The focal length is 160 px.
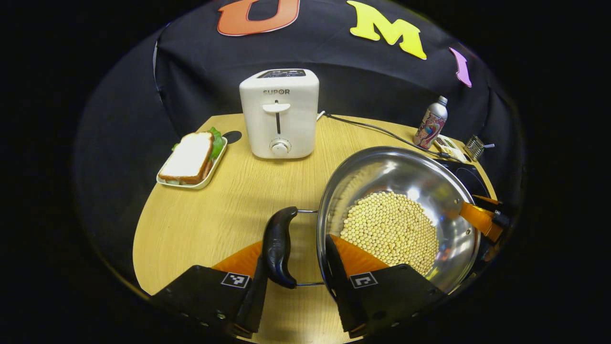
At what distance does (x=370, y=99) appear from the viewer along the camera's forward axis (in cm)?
46.2

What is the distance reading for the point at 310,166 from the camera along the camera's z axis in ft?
0.870

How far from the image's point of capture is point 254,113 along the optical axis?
0.192 meters

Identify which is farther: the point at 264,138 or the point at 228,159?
the point at 228,159

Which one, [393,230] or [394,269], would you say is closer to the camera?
[394,269]

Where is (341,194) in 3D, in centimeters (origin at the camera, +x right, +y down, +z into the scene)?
(4.5, 2.8, 18.1)

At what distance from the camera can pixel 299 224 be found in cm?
19.3

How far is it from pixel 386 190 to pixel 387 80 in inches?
19.10

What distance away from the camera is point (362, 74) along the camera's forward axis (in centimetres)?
38.9

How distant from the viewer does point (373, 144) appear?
32.8cm

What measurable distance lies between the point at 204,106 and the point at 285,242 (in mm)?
570

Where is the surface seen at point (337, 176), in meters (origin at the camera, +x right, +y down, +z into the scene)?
(0.033, 0.002, 0.154)

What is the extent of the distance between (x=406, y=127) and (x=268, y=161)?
463mm

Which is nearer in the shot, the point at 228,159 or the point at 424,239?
the point at 424,239

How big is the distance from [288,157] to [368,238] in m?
0.191

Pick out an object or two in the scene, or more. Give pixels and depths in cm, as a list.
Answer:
- toaster (279, 119): 20.2 cm
- sandwich plate (191, 160): 21.0 cm

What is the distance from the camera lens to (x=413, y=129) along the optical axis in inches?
16.29

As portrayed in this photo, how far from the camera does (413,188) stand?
21.0cm
